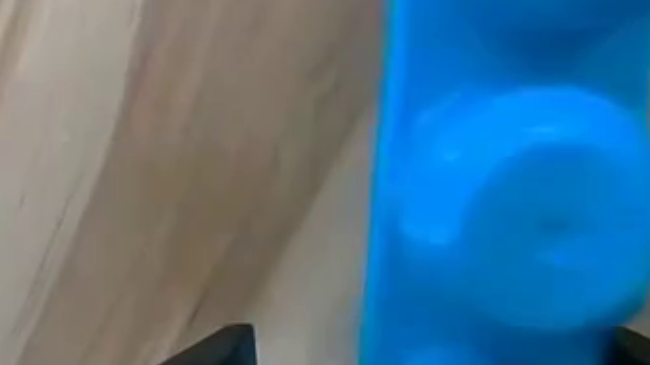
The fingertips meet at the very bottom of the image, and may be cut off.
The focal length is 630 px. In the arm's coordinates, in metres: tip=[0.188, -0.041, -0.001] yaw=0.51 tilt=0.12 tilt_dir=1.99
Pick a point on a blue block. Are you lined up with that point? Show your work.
Blue block: at (523, 242)
Spot straight below the gripper: (429, 356)
Error right in the image ≈ 0.008 m
Error up in the image ≈ 0.026 m
Image right, in the arm's axes = (cos(yaw), sin(yaw)) = (cos(0.51), sin(0.51)) = (0.873, 0.488)
Image up, in the arm's axes = (-sin(yaw), cos(yaw)) = (-0.488, 0.873)
Move = error right × image right + error up × image up = 0.008 × (0.873, 0.488) + 0.026 × (-0.488, 0.873) = (-0.006, 0.027) m
Target = tip + move = (0.188, -0.041) + (-0.006, 0.027) = (0.182, -0.014) m
Distance to move = √((-0.006)² + 0.027²) = 0.028 m
Lined up (within 0.02 m)? 0.028 ≥ 0.02, so no
